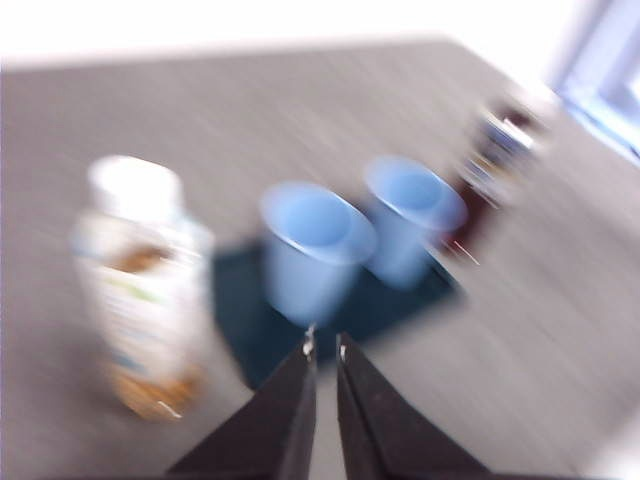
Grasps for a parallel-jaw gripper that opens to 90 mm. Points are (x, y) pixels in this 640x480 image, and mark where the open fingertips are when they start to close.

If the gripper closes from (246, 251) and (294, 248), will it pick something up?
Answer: Yes

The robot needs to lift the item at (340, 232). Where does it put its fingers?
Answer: [[261, 227], [357, 256]]

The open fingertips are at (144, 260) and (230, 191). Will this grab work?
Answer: No

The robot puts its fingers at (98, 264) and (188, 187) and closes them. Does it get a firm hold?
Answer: Yes

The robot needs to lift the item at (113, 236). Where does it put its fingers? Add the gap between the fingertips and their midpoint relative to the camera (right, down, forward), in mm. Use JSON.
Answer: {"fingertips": [[58, 225], [204, 225]], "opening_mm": 72, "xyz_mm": [-104, -9, 247]}

